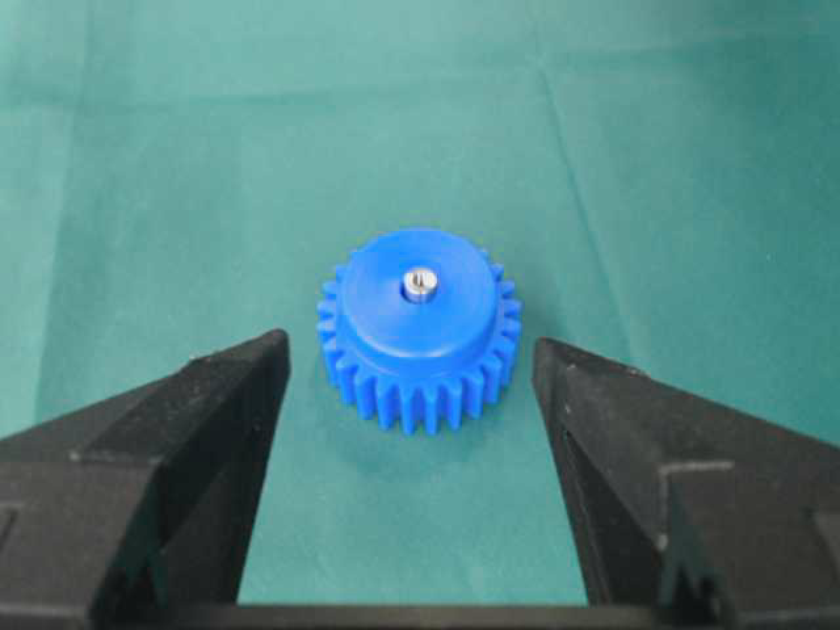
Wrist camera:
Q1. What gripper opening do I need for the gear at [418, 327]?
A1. 8 centimeters

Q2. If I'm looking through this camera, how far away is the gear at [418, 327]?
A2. 31 centimeters

